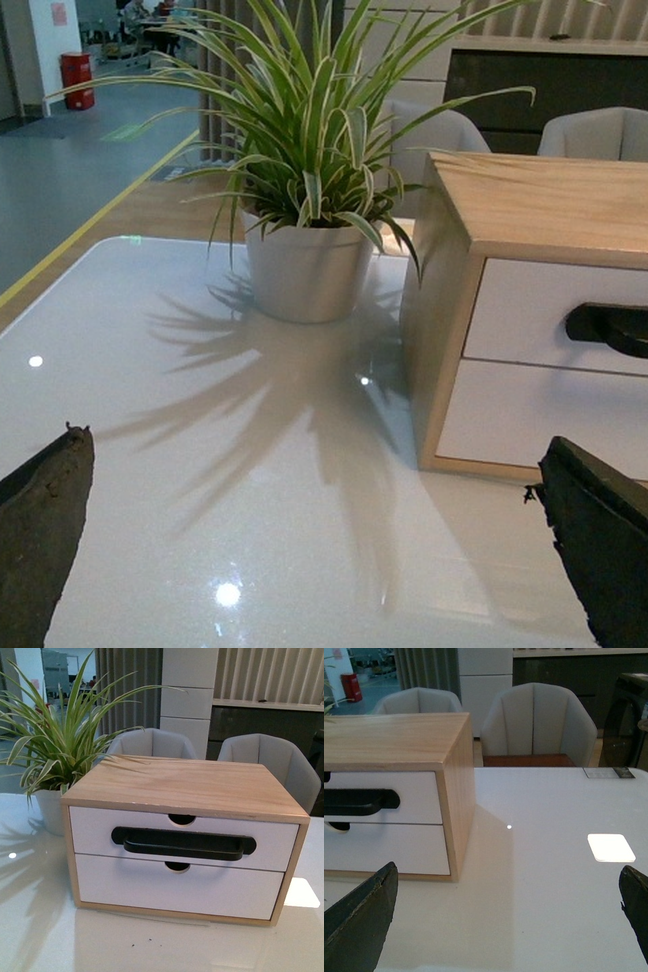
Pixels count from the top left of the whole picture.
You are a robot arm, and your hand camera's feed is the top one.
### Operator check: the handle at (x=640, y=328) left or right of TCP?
Right

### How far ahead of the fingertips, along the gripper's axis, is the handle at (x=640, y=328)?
Roughly 224 millimetres

